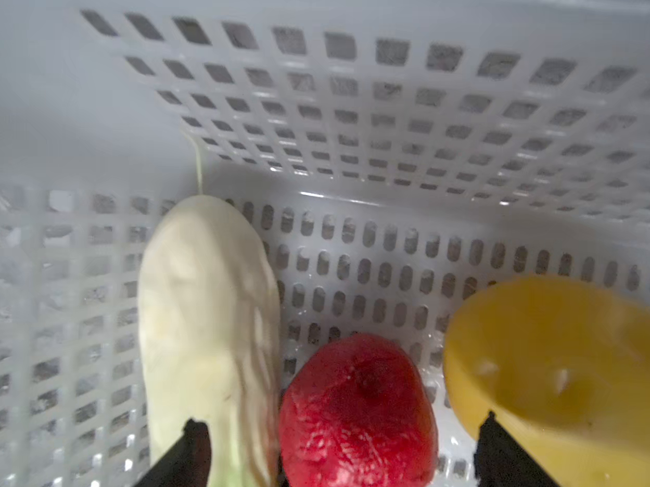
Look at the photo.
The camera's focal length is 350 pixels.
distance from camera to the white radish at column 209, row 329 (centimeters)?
12.4 cm

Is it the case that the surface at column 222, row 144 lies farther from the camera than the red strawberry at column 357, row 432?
yep

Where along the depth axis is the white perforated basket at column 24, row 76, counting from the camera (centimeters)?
8.8 cm

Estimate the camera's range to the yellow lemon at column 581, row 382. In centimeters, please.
10.0 cm

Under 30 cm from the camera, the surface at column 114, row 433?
yep

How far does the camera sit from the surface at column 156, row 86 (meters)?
0.099 m

